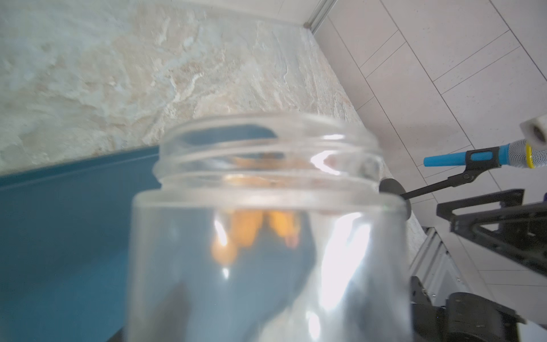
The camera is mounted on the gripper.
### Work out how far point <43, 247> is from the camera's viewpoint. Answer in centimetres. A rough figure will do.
18 centimetres

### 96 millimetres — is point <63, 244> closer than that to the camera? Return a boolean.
false

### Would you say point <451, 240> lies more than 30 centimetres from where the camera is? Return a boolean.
true

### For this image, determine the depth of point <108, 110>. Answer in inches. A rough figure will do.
10 inches

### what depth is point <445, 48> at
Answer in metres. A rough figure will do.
0.45 metres

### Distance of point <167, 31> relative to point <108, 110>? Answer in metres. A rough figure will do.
0.19 metres

